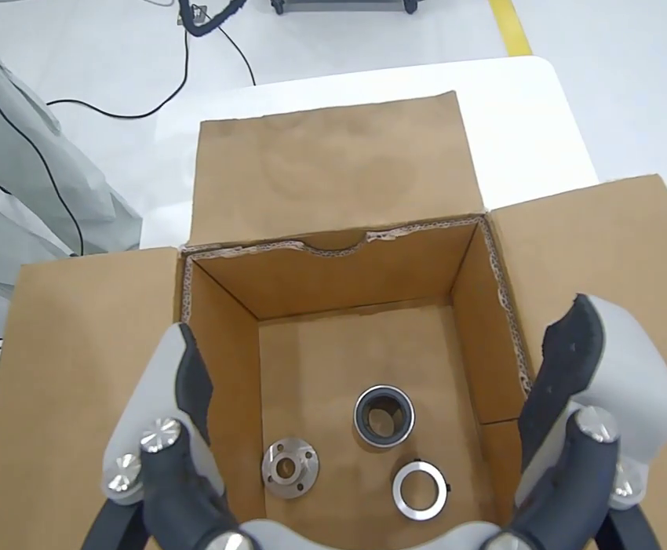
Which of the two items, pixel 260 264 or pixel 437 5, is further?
pixel 437 5

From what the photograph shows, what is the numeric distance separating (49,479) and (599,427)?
298mm

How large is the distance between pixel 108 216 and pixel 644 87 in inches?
72.91

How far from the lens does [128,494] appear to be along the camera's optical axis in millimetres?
78

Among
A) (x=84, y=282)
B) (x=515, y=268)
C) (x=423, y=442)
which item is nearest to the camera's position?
(x=515, y=268)

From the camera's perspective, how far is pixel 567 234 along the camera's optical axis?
24.2 cm

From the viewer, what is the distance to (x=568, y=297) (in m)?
0.225

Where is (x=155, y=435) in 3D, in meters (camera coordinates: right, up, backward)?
(-0.038, -0.034, -0.082)

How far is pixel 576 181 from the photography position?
1.468 feet

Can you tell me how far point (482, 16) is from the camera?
1.539 meters

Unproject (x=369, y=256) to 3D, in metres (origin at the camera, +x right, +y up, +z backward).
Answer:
(0.027, 0.014, -0.316)

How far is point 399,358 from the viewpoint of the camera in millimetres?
387

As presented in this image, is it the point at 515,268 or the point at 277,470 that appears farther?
the point at 277,470

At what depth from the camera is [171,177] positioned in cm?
55.0

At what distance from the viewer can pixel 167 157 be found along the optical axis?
1.857ft

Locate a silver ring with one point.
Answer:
(420, 489)

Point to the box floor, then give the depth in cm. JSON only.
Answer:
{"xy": [333, 352], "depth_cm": 40.3}

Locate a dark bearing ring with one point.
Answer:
(383, 416)

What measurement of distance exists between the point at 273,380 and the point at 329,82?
1.400 feet

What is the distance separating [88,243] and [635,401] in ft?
3.910

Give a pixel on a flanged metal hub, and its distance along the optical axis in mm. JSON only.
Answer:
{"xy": [289, 466], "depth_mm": 361}
